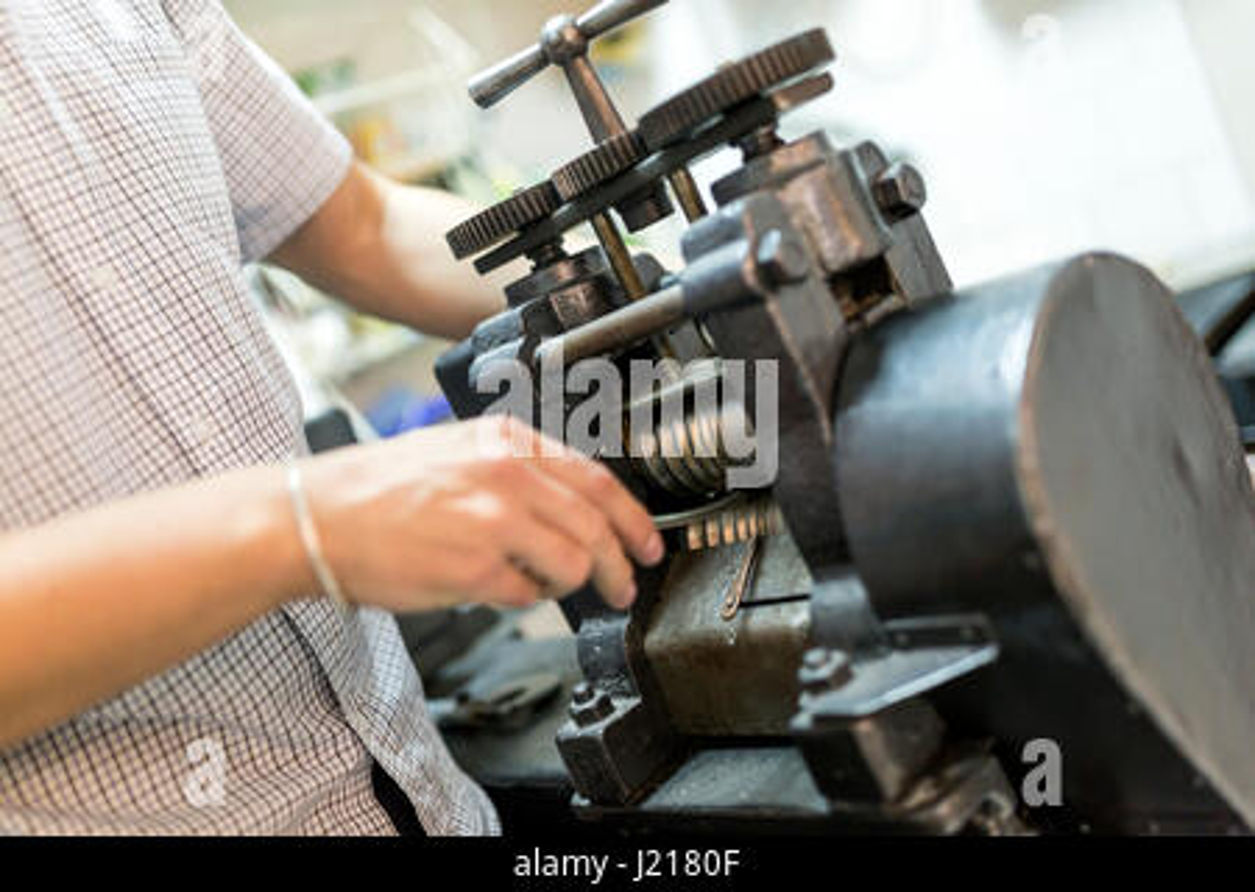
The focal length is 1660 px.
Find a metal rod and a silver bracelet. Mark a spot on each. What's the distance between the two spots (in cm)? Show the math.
Metal rod: pixel (617, 327), depth ≈ 74.7 cm
Silver bracelet: pixel (310, 536), depth ≈ 68.2 cm
Difference in the image plane ≈ 15.5 cm
Depth difference = 74.7 - 68.2 = 6.5 cm
Total distance = √(difference in the image plane² + depth difference²) = √(15.5² + 6.5²) = 16.8 cm
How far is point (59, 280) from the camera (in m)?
0.813
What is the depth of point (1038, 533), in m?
0.599
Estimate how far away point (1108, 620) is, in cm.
60.6
